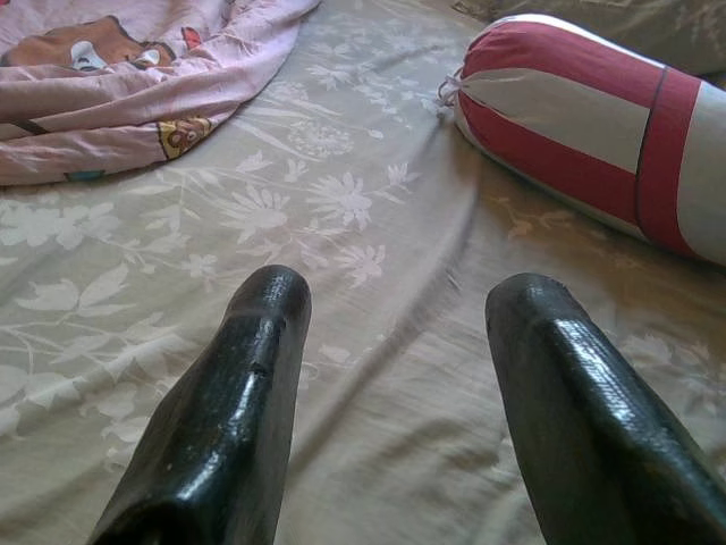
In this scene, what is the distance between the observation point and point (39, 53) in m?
0.525

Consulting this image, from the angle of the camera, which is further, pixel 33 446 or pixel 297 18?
pixel 297 18

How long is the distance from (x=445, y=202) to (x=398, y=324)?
8.63 inches

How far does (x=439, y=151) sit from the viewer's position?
0.679 metres

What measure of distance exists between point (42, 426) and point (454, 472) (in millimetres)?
303

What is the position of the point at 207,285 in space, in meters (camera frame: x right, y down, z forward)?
(-0.144, 0.013, 0.419)

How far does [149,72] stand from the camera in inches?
19.76

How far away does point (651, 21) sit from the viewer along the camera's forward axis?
0.970 meters

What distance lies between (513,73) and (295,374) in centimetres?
62.1

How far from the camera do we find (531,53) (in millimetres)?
593

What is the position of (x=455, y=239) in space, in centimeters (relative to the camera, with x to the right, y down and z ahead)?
(11.1, -4.0, 55.9)

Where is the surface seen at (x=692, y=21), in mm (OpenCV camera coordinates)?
(687, -525, 949)

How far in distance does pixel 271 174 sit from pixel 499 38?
36.8cm

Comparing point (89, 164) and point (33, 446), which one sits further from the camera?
point (89, 164)

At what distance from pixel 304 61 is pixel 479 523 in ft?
2.247

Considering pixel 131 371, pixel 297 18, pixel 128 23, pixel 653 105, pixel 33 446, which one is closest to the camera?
pixel 33 446

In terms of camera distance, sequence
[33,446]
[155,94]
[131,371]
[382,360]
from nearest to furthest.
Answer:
[33,446] → [131,371] → [382,360] → [155,94]

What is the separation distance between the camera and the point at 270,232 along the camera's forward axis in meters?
0.484

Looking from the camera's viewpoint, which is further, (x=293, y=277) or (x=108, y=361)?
(x=108, y=361)

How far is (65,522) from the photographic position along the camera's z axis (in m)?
0.281

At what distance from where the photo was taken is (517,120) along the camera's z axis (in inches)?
24.09

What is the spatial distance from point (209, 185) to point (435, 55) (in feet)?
2.011

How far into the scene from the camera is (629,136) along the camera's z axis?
0.564m
